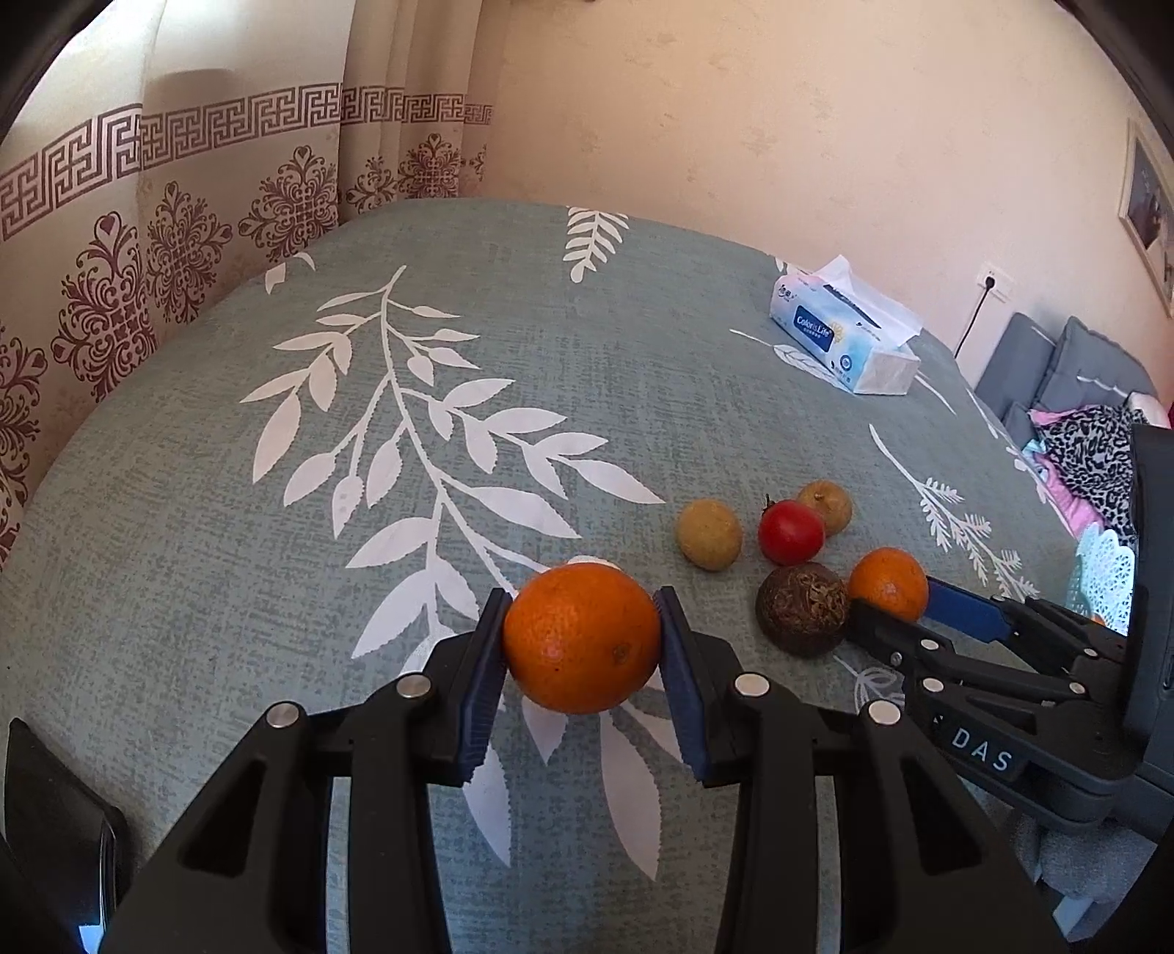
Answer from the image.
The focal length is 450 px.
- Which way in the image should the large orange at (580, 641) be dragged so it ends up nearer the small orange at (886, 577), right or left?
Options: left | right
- right
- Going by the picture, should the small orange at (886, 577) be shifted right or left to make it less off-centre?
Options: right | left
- left
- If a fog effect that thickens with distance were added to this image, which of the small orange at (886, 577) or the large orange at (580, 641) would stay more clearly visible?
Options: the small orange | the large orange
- the large orange
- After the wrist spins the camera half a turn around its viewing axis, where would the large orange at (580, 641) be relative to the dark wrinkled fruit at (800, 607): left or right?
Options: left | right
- right
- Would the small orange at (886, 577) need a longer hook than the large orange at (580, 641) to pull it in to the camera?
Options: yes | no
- yes
